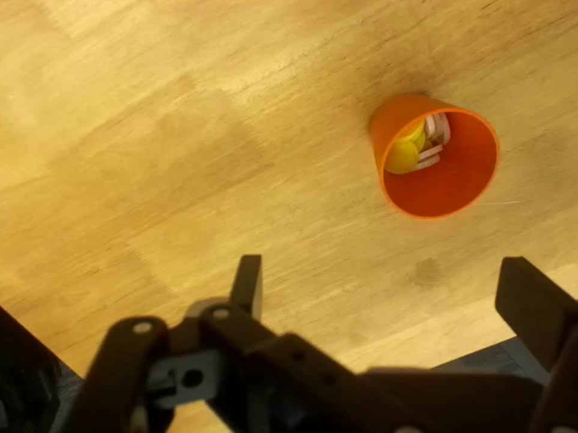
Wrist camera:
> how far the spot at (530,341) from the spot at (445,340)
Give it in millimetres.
370 millimetres.
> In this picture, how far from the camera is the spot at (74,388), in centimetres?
155.7 centimetres.
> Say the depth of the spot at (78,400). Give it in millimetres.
86 millimetres.
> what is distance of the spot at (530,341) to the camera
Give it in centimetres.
13.7 centimetres.
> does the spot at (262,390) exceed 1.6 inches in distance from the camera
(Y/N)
Y.
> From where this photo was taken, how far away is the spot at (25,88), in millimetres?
330 millimetres.
